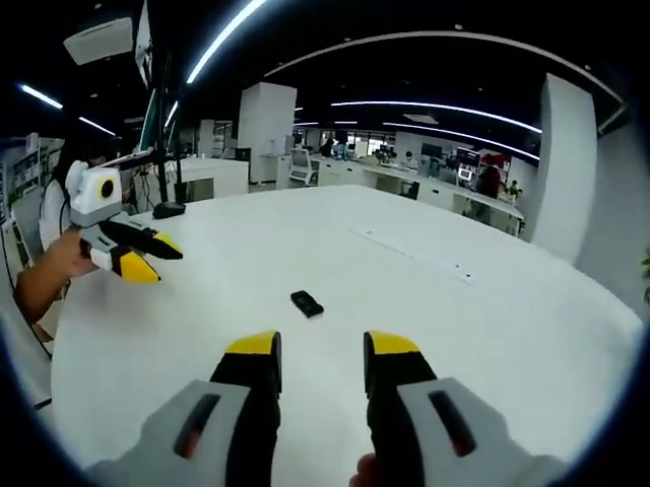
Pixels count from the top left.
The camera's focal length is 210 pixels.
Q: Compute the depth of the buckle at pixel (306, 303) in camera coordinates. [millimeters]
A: 235
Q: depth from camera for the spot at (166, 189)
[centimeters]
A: 78.4
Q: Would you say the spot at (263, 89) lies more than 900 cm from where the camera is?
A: No.
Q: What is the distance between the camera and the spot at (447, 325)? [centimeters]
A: 21.4
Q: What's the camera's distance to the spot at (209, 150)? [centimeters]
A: 488.6
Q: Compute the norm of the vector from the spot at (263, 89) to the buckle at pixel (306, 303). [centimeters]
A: 503.9
